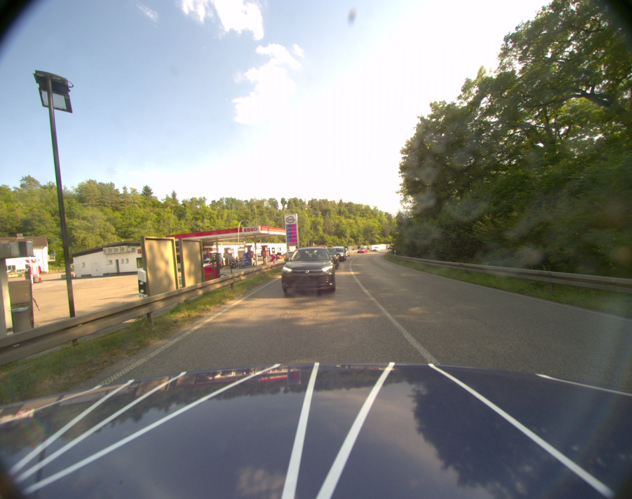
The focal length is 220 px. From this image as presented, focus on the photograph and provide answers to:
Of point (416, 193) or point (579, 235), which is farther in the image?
point (416, 193)

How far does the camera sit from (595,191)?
7370 millimetres

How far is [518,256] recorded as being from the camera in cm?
896

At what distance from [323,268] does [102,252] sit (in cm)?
4129

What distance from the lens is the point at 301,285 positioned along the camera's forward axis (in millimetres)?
6949

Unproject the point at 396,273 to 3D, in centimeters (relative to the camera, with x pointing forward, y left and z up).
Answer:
(1383, -494, -137)

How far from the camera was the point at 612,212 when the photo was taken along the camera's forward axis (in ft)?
21.9

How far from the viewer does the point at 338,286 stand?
31.6ft

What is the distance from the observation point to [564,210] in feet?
26.6

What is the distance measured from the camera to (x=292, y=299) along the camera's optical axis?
24.3 ft

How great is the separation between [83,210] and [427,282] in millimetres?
111267

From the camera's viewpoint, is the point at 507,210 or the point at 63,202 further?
the point at 63,202

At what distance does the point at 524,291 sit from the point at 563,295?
3.00 feet

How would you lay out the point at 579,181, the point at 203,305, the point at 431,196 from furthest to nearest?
the point at 431,196 > the point at 579,181 > the point at 203,305

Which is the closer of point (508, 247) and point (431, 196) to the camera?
point (508, 247)

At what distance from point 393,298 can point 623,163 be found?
730 centimetres

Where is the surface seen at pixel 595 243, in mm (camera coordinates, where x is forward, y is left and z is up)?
(5908, -7401, 234)

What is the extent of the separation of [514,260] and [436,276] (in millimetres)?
3472

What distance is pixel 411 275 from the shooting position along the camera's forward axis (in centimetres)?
1285

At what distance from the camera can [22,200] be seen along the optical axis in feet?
248

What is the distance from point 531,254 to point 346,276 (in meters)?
8.06

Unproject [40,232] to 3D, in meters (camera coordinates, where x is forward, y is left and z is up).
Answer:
(64.08, 79.97, 5.56)

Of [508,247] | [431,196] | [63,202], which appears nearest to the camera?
[508,247]
